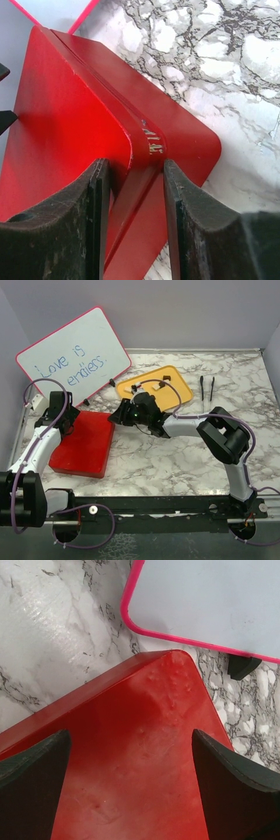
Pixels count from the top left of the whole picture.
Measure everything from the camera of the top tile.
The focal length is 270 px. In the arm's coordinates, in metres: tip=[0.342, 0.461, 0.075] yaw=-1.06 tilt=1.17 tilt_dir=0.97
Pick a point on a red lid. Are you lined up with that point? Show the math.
Red lid: at (62, 116)
Spot straight below the gripper: (205, 162)
Gap right in the image ~ -0.065 m
Gap up in the image ~ 0.033 m
Image right, in the arm's axes = (cos(yaw), sin(yaw)) = (cos(-1.06), sin(-1.06)) = (0.489, -0.872)
Image up, in the arm's axes = (-sin(yaw), cos(yaw)) = (0.872, 0.489)
Move = gap right * image right + gap up * image up = -0.065 * (0.489, -0.872) + 0.033 * (0.872, 0.489) = (-0.003, 0.073) m
New position = tip + move = (0.342, 0.461) + (-0.003, 0.073) = (0.339, 0.534) m
Length of the move = sqrt((-0.003)**2 + 0.073**2) = 0.073 m
Lined up (within 0.02 m)? 0.073 >= 0.02, so no
